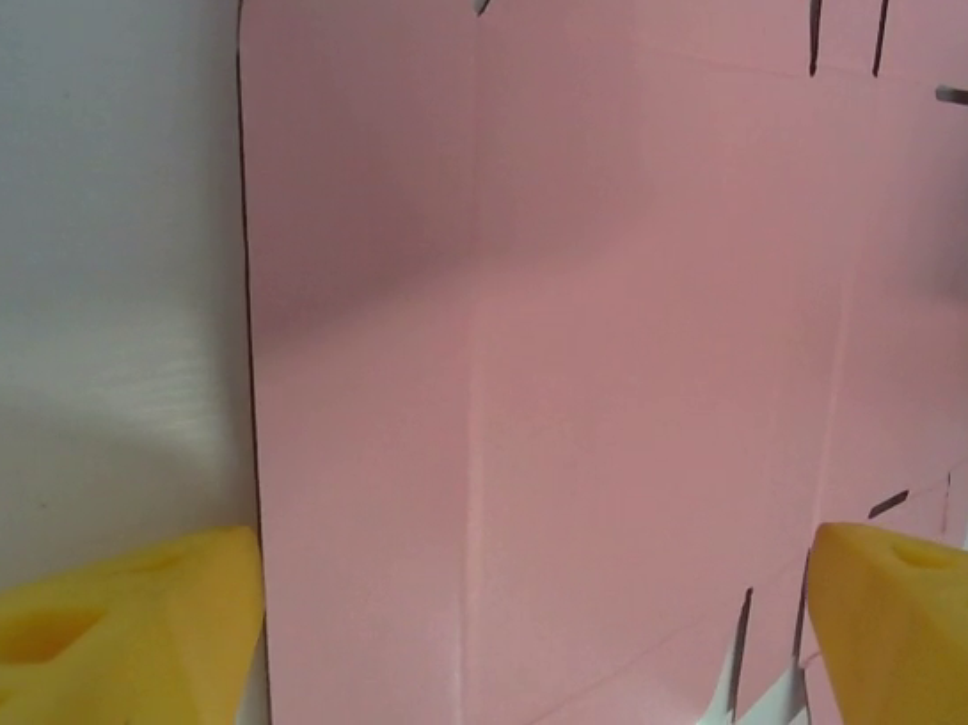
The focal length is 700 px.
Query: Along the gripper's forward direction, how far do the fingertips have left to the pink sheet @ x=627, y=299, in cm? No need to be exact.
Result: 5 centimetres
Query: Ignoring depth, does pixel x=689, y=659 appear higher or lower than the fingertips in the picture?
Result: lower
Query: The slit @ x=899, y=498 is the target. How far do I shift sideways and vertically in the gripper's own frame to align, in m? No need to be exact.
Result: right 0.14 metres, down 0.12 metres
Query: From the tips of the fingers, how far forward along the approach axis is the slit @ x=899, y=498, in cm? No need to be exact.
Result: 14 centimetres
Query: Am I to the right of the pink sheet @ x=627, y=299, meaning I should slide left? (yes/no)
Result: no
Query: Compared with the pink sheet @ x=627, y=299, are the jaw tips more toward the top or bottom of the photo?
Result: bottom
